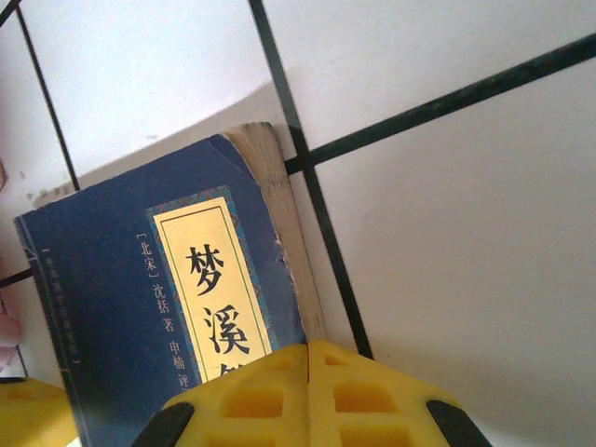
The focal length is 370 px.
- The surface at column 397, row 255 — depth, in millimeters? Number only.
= 87
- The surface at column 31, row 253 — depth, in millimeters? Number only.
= 149
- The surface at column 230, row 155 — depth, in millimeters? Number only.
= 90
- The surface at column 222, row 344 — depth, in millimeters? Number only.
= 106
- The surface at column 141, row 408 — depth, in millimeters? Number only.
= 132
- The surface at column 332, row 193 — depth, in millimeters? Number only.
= 92
